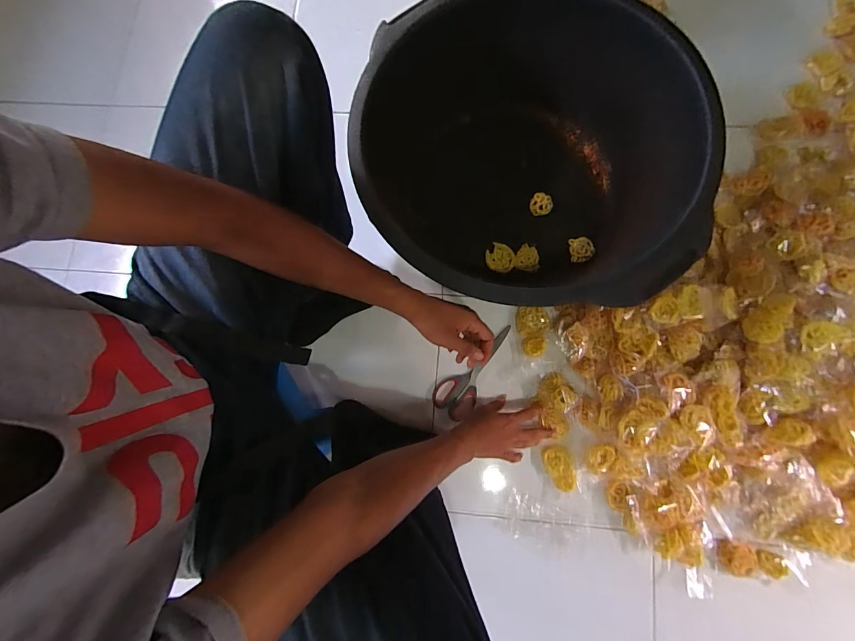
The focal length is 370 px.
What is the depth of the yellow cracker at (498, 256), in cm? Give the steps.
Edges: (499, 242), (499, 273)
Physical size ≈ 5.8 cm
Size in pixels = 273 − 242 = 31 px
Distance = focal length × physical size ÷ size in pixels = 370 × 5.8 ÷ 31 = 69.2 cm
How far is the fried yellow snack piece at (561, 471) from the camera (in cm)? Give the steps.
Edges: (552, 444), (568, 492)
Physical size ≈ 8.9 cm
Size in pixels = √((568 − 552)² + (492 − 444)²) = 51 px
Distance = focal length × physical size ÷ size in pixels = 370 × 8.9 ÷ 51 = 64.6 cm
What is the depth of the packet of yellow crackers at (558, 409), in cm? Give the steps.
Edges: (556, 372), (556, 438)
Physical size ≈ 11.8 cm
Size in pixels = 438 − 372 = 66 px
Distance = focal length × physical size ÷ size in pixels = 370 × 11.8 ÷ 66 = 66.2 cm
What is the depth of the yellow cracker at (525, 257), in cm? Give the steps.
Edges: (527, 243), (527, 271)
Physical size ≈ 5.3 cm
Size in pixels = 271 − 243 = 28 px
Distance = focal length × physical size ÷ size in pixels = 370 × 5.3 ÷ 28 = 70.0 cm
